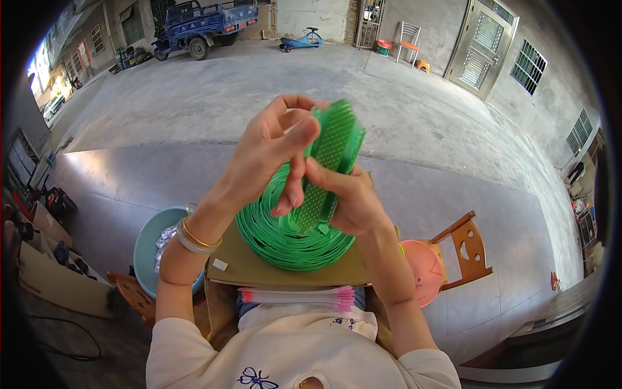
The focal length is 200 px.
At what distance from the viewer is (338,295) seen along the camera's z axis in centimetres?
39.5

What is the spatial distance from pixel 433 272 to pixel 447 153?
4.461ft

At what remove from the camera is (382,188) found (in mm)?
1207

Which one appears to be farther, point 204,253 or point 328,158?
point 204,253

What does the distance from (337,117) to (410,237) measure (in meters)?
1.056

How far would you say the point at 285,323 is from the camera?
29.7 cm

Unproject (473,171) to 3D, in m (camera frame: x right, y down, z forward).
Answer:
(1.561, -0.220, 1.347)

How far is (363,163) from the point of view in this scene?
1.291 metres

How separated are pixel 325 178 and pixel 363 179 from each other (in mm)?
38

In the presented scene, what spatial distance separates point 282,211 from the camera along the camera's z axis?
166 mm

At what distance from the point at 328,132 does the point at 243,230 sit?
33.5 centimetres

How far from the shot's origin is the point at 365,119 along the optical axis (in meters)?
1.603

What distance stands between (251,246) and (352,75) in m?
2.508

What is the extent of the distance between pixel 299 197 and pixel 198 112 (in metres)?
1.963

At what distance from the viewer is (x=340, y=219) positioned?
0.208m

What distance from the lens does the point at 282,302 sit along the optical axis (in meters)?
0.383

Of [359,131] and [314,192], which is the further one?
[314,192]

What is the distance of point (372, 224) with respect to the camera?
7.75 inches

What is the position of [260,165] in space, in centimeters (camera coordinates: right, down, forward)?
(-3.7, -2.5, 15.8)

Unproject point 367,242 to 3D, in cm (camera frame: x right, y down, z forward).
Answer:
(7.3, 5.5, 22.4)

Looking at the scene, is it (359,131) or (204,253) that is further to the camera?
(204,253)
